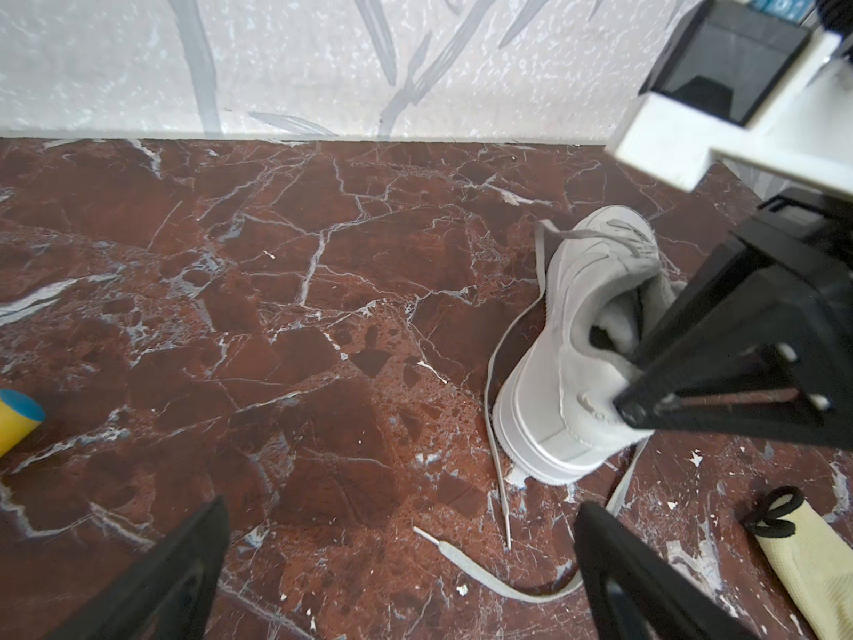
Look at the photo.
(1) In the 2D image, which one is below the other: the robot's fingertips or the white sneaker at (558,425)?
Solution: the robot's fingertips
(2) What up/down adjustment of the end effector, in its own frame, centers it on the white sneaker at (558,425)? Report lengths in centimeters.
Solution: 5.8 down
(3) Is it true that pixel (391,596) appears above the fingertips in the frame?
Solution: no
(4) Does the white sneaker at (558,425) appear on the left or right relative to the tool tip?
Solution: right
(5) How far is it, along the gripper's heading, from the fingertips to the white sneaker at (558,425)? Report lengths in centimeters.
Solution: 9.9
